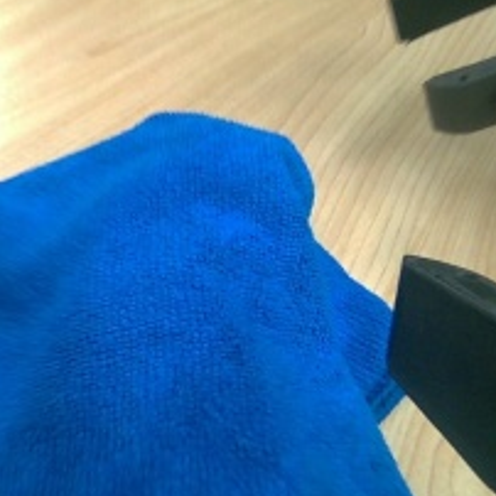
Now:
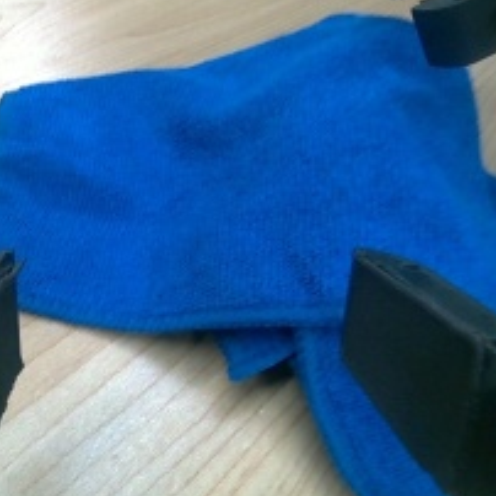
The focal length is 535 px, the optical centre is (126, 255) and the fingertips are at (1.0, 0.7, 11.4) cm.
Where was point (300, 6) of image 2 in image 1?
[153, 70]
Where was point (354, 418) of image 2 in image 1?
out of view
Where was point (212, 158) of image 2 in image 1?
[8, 322]
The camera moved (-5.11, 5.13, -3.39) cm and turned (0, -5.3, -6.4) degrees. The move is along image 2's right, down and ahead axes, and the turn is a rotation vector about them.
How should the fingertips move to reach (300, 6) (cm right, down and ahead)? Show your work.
Same point in image 1: (153, 70)
Lens distortion: small
With the camera's turn undone = (153, 70) rotated by (0, 5.3, 6.4) degrees = (224, 75)
Shift in x = 224 - 300 = -76 px
Pixels from centre = 224 - 126 = 98 px
Depth = (focal length * move right - pixels from centre * move ahead) / shift = (535 * (-5.11) - 98 * (-3.39)) / (-76) = (-2733.85 - (-332.22)) / (-76) = -2401.63 / (-76) = 31.6 cm
Right of the camera ~ 10.4 cm
Down from the camera ~ -14.9 cm
From the fingertips = (right, down, depth) - fingertips = (10.4, -14.9, 31.6) - (1.0, 0.7, 11.4) = (9.4, -15.6, 20.2) cm
Is that point where the fingertips would close? no
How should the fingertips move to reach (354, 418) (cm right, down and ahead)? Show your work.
Same point in image 1: out of view, so can't triangulate
Depth by eye ~ 14.5 cm
Right of the camera = (x - centre x) * depth / focal length = (354 - 126) * 14.5 / 535 = 6.2 cm
Down from the camera = (y - centre y) * depth / focal length = (418 - 255) * 14.5 / 535 = 4.4 cm
From the fingertips = (right, down, depth) - fingertips = (6.2, 4.4, 14.5) - (1.0, 0.7, 11.4) = (5.2, 3.7, 3.1) cm
Is that point where the fingertips would close? no
